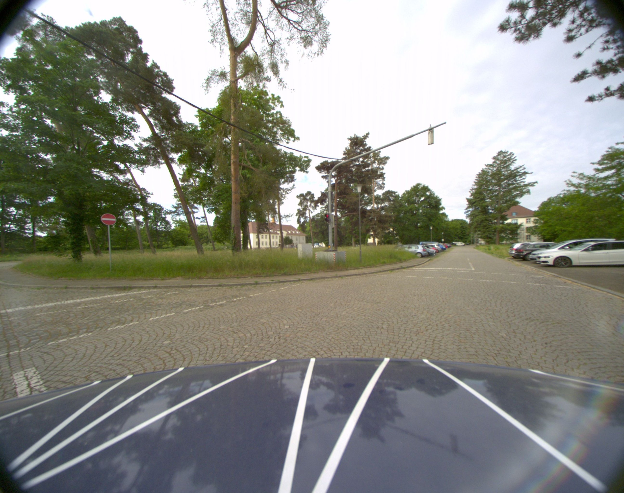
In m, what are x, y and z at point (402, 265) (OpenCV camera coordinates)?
(6.47, 1.17, 15.92)

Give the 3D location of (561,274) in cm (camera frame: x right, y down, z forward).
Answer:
(1224, 124, 1083)

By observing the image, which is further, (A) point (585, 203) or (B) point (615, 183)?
(A) point (585, 203)

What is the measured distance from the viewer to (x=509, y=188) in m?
70.3

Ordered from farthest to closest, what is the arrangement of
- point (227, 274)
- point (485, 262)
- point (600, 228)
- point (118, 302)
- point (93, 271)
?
1. point (600, 228)
2. point (485, 262)
3. point (93, 271)
4. point (227, 274)
5. point (118, 302)

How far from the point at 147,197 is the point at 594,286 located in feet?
76.6

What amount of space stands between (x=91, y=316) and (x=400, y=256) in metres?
19.1

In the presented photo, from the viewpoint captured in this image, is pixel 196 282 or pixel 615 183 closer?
pixel 196 282

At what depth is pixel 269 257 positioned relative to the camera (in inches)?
468

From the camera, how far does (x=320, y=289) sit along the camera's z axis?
27.2 feet

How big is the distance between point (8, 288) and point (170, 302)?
10259 mm

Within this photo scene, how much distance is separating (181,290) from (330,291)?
20.2 feet

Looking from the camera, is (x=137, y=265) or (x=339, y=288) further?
(x=137, y=265)

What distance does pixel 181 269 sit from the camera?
10908 millimetres

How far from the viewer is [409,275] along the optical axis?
11396 mm

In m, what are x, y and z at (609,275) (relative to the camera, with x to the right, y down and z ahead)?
(13.01, 1.18, 9.62)

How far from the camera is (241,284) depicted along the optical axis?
9810 millimetres

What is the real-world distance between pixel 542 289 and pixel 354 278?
6.68 meters

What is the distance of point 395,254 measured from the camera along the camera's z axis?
62.0ft

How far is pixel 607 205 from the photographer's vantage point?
1772cm

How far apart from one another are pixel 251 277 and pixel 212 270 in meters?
2.03

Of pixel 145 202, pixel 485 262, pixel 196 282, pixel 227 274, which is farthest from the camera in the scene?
pixel 485 262

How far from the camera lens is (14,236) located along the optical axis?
5641 cm
